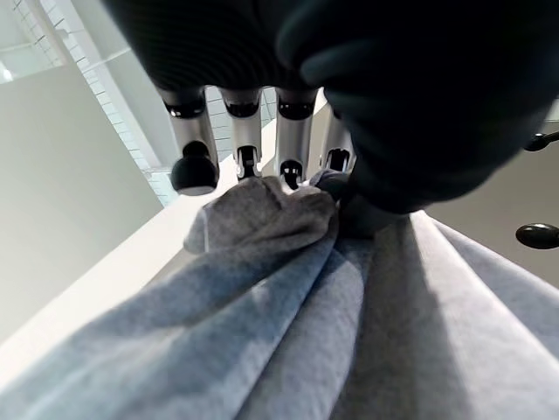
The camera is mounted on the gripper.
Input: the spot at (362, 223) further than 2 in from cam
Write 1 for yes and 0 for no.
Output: 1
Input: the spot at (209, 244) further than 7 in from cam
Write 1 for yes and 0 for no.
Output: 0
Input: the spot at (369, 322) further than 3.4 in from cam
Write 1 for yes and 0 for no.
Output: 0
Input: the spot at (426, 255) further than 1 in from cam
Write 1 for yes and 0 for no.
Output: 1
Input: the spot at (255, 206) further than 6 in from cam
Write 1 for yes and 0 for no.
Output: 0
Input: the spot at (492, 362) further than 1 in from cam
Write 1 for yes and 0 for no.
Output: 1
